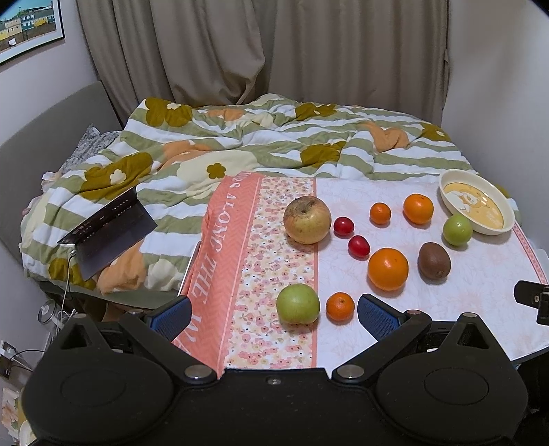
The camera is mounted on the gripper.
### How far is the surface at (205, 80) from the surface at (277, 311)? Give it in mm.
~1405 mm

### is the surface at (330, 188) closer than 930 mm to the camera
Yes

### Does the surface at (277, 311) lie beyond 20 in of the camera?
No

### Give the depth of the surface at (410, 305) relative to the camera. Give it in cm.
~30.6 cm

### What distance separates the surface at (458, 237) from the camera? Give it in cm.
~34.8 cm

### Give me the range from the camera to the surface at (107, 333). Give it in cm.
~8.0 cm

